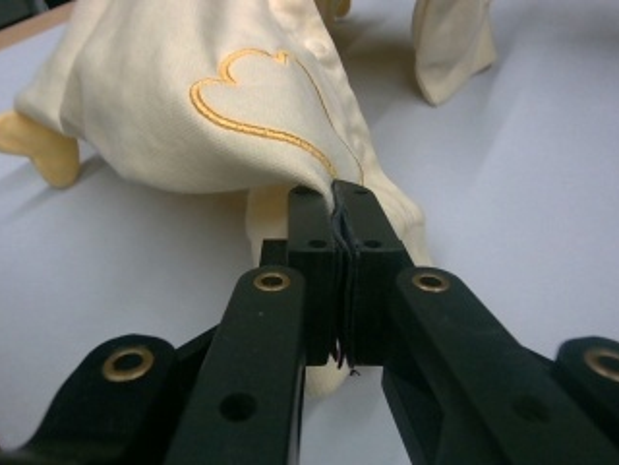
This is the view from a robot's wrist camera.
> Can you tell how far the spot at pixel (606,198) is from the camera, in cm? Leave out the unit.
21.6
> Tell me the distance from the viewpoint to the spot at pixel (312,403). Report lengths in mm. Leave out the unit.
149
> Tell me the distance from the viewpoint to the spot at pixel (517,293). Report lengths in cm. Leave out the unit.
17.9
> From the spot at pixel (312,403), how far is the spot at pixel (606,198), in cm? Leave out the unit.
18.2
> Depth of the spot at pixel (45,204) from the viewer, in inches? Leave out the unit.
8.7
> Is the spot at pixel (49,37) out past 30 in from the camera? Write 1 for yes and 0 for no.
0
